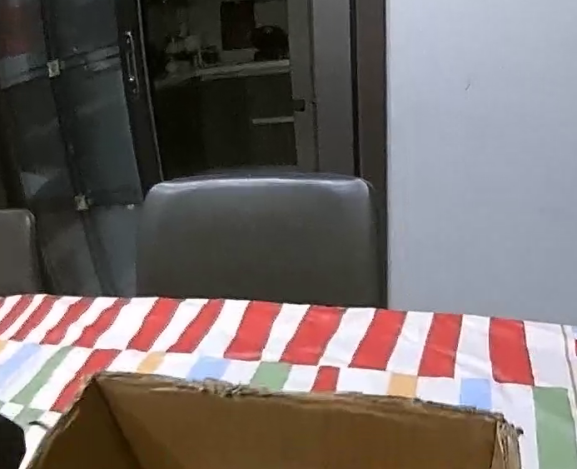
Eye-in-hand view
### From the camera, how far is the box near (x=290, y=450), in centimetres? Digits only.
25.4

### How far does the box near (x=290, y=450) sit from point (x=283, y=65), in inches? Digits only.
124.2

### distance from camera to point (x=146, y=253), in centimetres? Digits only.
77.0

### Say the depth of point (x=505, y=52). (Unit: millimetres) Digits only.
1067

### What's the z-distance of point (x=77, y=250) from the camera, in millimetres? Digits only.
1908

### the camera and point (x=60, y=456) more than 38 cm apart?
no

